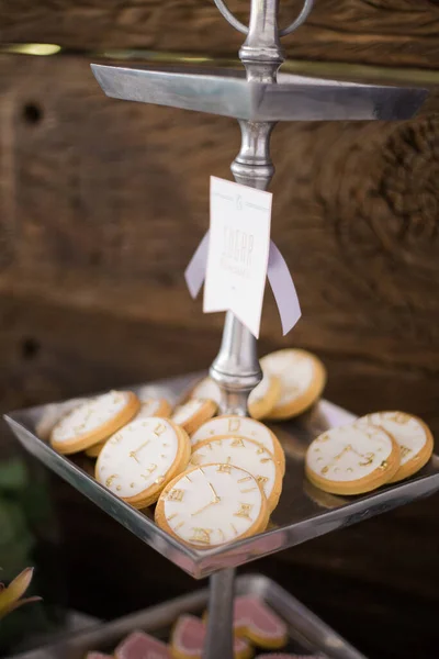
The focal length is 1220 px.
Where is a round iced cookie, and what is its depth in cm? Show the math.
Location: (212, 506)
Endpoints: (156, 511), (266, 502)
Span in pixels = sqrt((266 - 156)^2 + (511 - 502)^2) = 110 px
Physical span: about 5.9 cm
Depth = focal length * physical span / span in pixels = 1220 * 5.9 / 110 = 65.4 cm
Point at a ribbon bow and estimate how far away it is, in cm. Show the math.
Location: (273, 278)
Endpoints: (190, 260), (297, 298)
Span in pixels = sqrt((297 - 190)^2 + (298 - 260)^2) = 114 px
Physical span: about 6.5 cm
Depth = focal length * physical span / span in pixels = 1220 * 6.5 / 114 = 69.6 cm
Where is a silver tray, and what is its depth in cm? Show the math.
Location: (259, 93)
Endpoints: (98, 80), (417, 107)
Span in pixels = sqrt((417 - 98)^2 + (107 - 80)^2) = 320 px
Physical span: about 16.6 cm
Depth = focal length * physical span / span in pixels = 1220 * 16.6 / 320 = 63.3 cm
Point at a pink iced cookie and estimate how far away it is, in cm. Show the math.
Location: (259, 623)
Endpoints: (235, 602), (283, 645)
Span in pixels = sqrt((283 - 235)^2 + (645 - 602)^2) = 64 px
Physical span: about 4.7 cm
Depth = focal length * physical span / span in pixels = 1220 * 4.7 / 64 = 89.6 cm
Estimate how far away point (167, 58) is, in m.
0.93
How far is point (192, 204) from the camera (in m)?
0.97
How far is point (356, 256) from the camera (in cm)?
91.4
